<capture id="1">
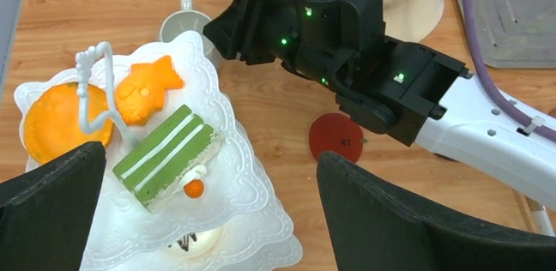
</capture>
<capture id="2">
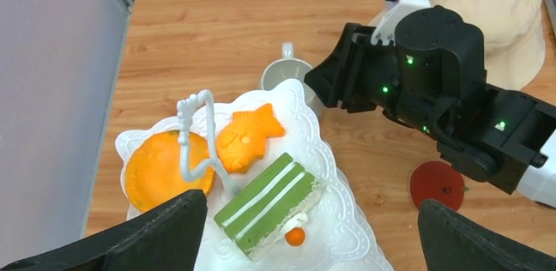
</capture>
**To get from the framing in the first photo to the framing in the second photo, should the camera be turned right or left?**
left

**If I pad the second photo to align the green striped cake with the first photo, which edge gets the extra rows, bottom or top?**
bottom

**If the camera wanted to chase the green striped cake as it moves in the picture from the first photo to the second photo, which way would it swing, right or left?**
right

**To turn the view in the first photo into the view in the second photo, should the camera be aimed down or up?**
up

